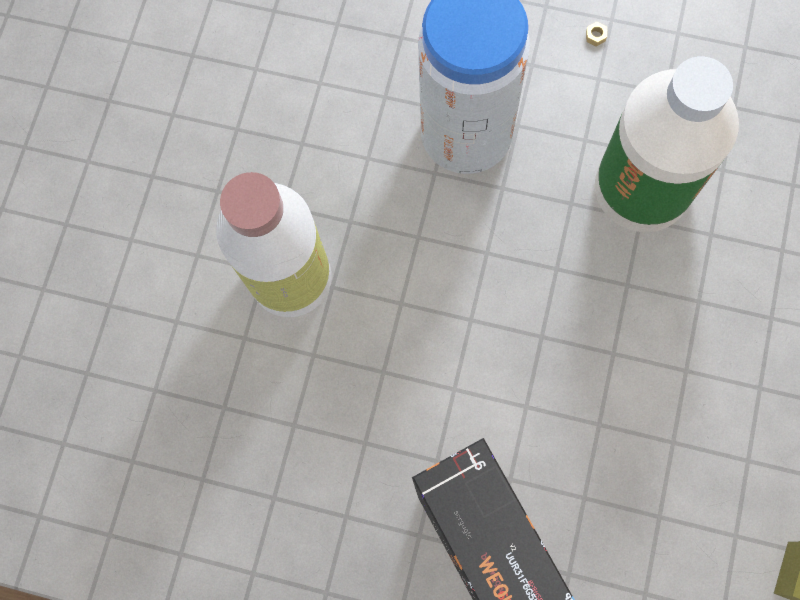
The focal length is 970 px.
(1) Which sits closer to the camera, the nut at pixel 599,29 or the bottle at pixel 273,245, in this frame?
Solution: That's the bottle.
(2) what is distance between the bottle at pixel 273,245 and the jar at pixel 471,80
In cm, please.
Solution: 13.5 cm
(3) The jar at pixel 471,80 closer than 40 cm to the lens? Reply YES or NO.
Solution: NO
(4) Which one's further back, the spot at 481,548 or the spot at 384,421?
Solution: That's the spot at 384,421.
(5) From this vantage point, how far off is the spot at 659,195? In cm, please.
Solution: Estimated at 55.5 cm.
